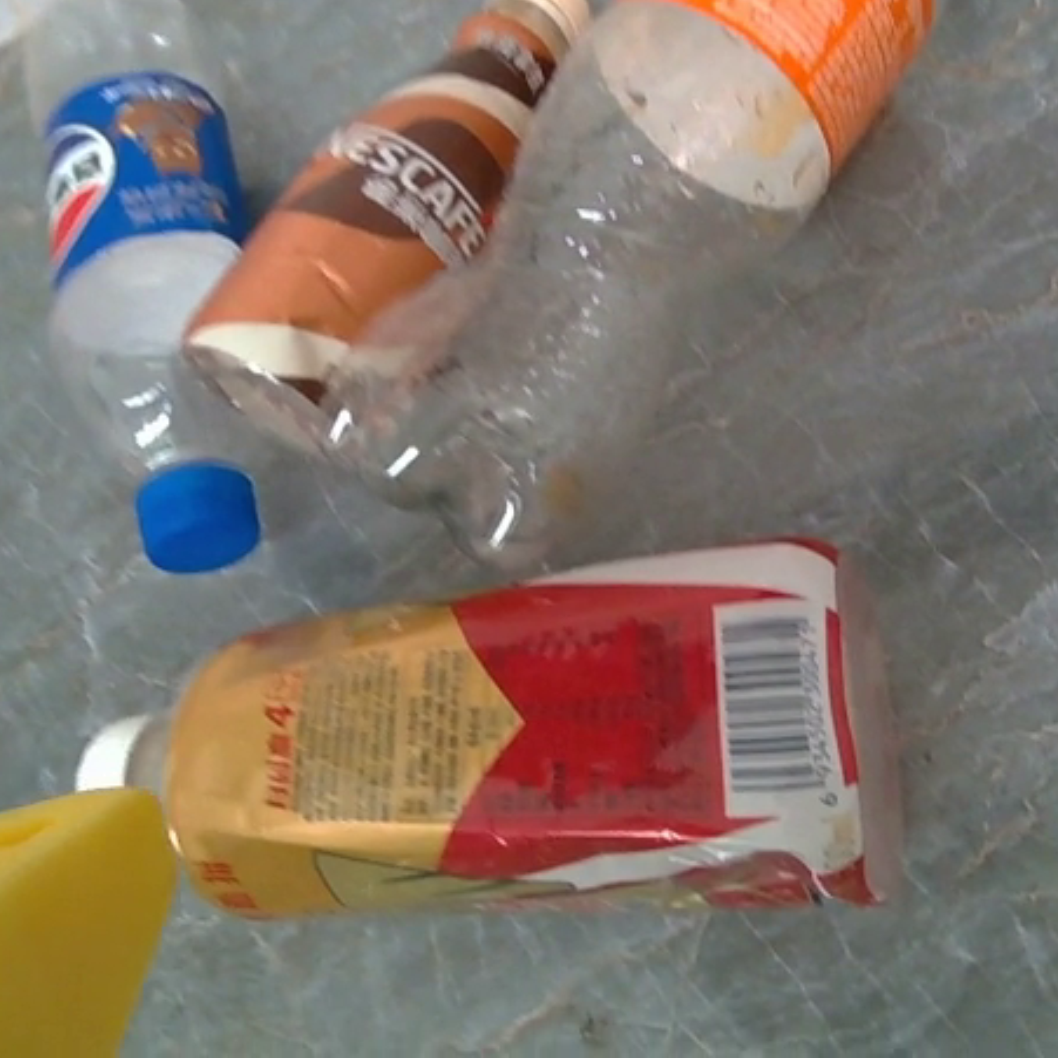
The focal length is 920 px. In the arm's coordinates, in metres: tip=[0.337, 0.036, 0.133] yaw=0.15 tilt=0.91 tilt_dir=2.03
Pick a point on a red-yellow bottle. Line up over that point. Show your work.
Red-yellow bottle: pixel (543, 754)
Where the gripper would land: (751, 844)
Error right in the picture ≈ -0.035 m
Error up in the picture ≈ 0.015 m
Picture right, in the arm's axes = (cos(yaw), sin(yaw)) = (cos(0.15), sin(0.15)) = (0.989, 0.149)
Picture up, in the arm's axes = (-sin(yaw), cos(yaw)) = (-0.149, 0.989)
Move = error right × picture right + error up × picture up = -0.035 × (0.989, 0.149) + 0.015 × (-0.149, 0.989) = (-0.037, 0.010) m
New position = tip + move = (0.337, 0.036) + (-0.037, 0.010) = (0.300, 0.046) m
Length of the move = √((-0.037)² + 0.010²) = 0.038 m
Lined up before moving (within 0.02 m)? 0.038 ≥ 0.02, so no
